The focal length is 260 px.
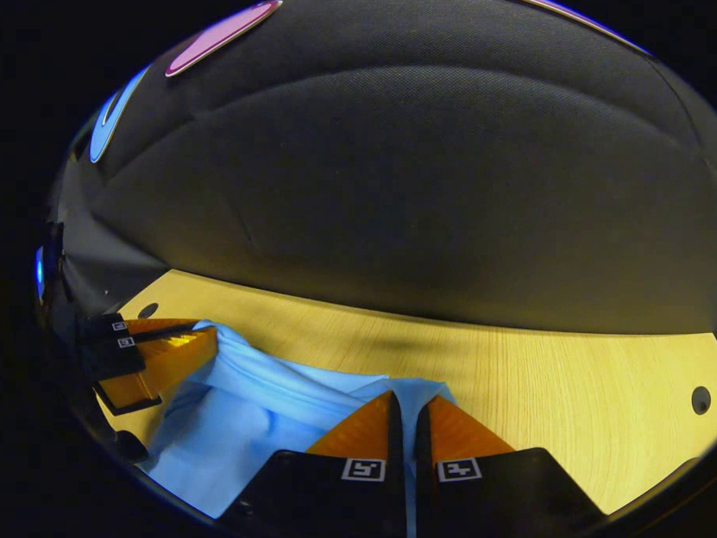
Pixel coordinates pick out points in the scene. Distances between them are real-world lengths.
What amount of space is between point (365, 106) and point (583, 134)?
106 millimetres

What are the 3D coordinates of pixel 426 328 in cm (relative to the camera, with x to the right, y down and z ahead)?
(6.8, 6.9, 24.0)

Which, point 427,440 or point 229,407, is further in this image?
point 229,407

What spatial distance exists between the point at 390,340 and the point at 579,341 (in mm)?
206

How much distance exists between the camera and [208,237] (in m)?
0.262

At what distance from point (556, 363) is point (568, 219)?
15.9 cm

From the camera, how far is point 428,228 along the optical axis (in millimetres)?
156

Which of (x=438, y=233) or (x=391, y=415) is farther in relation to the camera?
(x=438, y=233)

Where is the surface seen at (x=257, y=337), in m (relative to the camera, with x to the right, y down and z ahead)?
(-0.117, 0.084, 0.261)

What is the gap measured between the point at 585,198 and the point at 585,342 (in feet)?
0.632

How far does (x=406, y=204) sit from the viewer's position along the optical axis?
14.6 centimetres

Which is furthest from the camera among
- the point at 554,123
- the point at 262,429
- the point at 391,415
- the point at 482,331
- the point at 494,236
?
the point at 482,331

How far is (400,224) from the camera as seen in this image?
0.530ft

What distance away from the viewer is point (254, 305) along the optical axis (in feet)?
1.022

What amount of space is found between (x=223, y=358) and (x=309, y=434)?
10.9 centimetres

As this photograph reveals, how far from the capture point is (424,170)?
0.121 metres

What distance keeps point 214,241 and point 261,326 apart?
126mm

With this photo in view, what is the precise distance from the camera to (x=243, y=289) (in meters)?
0.349

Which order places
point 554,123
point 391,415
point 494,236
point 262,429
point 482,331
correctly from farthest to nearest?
1. point 482,331
2. point 262,429
3. point 494,236
4. point 391,415
5. point 554,123

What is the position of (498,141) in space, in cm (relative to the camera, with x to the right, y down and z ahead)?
(6.2, -7.0, 9.1)

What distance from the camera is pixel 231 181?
0.562 feet

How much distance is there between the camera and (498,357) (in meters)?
0.189

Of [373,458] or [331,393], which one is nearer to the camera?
[373,458]
